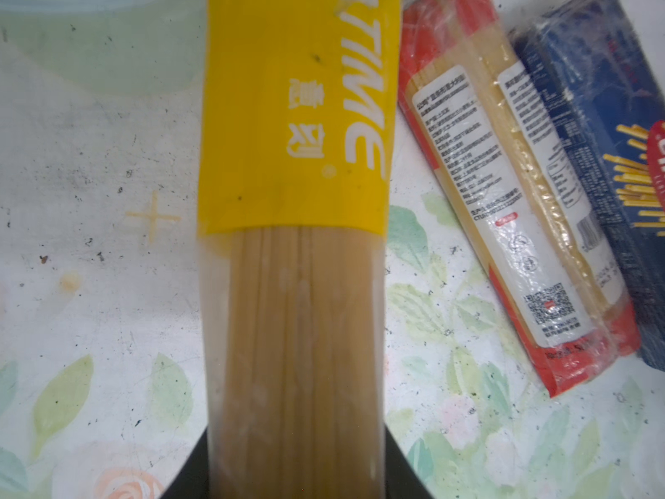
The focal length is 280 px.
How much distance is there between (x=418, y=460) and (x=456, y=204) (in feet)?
0.592

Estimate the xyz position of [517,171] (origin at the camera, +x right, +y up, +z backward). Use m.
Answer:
(0.116, 0.047, -0.198)

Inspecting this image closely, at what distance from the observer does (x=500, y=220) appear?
0.667 feet

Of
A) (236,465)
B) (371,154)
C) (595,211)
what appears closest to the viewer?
(236,465)

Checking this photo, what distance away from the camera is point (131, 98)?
6.43 inches

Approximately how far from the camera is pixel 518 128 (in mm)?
195

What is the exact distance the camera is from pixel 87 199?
0.523 ft

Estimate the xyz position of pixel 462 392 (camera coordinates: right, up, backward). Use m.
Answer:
(0.097, -0.102, -0.235)

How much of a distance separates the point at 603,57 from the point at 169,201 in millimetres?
291

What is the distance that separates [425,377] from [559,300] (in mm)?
102

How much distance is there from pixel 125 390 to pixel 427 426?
0.216 metres

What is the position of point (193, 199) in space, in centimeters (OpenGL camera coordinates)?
(-9.2, 3.1, -17.6)

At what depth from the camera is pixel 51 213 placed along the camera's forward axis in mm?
154

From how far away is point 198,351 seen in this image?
182 mm

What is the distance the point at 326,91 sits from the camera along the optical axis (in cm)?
7.4

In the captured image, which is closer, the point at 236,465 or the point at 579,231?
the point at 236,465

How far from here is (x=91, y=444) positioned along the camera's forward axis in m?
0.167

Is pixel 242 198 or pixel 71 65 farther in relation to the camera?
pixel 71 65

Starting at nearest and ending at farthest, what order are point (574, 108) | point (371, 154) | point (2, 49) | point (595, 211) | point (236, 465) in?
point (236, 465), point (371, 154), point (2, 49), point (574, 108), point (595, 211)

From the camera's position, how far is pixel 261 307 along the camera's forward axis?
0.059 metres

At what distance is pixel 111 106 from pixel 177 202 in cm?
6.9

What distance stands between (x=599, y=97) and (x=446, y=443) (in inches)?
9.68

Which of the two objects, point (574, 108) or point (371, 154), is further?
point (574, 108)
